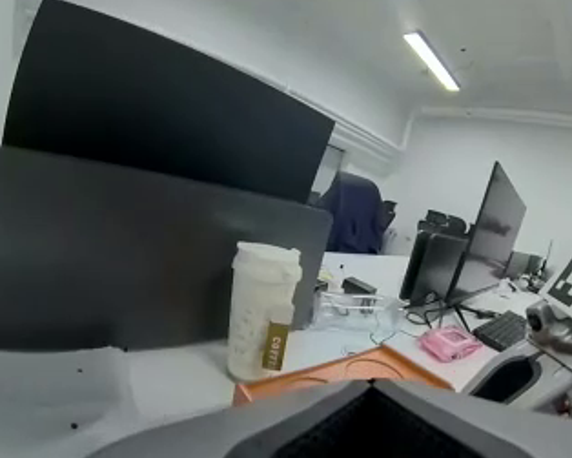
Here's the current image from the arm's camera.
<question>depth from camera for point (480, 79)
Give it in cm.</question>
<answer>Approx. 314.2 centimeters</answer>
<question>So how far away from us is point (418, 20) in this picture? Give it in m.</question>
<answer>Approx. 2.627 meters</answer>
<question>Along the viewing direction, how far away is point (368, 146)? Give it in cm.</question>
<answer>Approx. 419.4 centimeters</answer>
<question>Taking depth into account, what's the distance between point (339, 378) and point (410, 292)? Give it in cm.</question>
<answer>Approx. 56.6 centimeters</answer>
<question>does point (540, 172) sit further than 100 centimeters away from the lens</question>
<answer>Yes</answer>
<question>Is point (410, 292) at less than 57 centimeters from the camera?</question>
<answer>No</answer>
